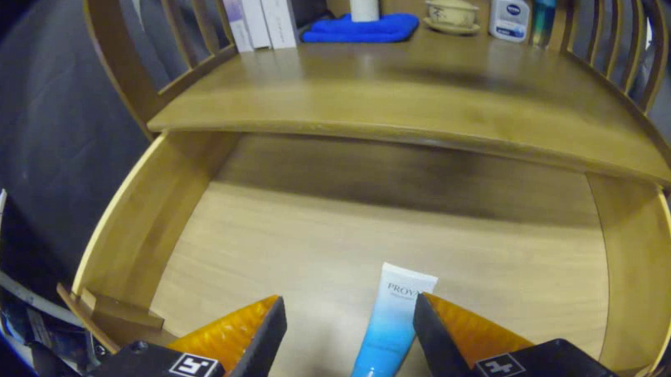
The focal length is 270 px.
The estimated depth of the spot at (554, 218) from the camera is 212 millimetres.
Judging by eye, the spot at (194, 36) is 250 millimetres from the camera.
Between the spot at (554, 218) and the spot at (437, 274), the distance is 154 millimetres.
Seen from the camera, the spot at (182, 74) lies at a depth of 260 millimetres.
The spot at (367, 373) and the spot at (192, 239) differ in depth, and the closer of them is the spot at (367, 373).
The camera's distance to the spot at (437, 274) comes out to 205 millimetres.
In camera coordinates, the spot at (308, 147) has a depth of 336 millimetres.
